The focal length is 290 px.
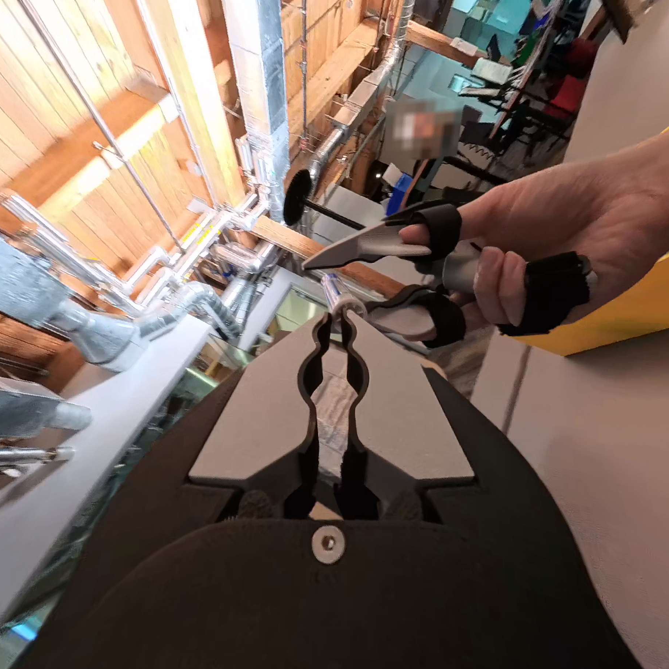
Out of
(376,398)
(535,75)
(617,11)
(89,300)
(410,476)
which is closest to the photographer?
(410,476)

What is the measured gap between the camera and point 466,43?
16.109ft

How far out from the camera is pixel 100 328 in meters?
2.30

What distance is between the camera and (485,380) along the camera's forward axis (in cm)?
67.9

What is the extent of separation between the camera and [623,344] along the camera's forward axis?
373mm

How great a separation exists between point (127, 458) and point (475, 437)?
13.442ft

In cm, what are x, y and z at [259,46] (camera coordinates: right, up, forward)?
(-53.6, 205.5, 216.3)

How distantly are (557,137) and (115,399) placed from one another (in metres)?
5.57

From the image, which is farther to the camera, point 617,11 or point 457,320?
point 617,11

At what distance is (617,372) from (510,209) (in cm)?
32.4

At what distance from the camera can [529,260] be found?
7.85 inches

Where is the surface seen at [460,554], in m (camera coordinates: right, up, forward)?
(0.021, -0.037, 0.048)

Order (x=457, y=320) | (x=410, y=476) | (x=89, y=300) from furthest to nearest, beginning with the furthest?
(x=89, y=300) > (x=457, y=320) > (x=410, y=476)

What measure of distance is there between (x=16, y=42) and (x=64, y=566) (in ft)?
15.11

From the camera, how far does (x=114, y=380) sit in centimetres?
270.5

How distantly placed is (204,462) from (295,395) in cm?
2.8

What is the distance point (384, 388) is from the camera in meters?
0.09

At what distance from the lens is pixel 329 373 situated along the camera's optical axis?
60.2 cm

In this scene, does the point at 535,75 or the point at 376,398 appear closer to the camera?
the point at 376,398

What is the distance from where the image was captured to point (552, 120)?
321.9 cm

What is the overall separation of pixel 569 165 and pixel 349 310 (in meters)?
0.15

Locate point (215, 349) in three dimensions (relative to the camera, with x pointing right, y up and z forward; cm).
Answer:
(-134.4, -18.1, 335.2)
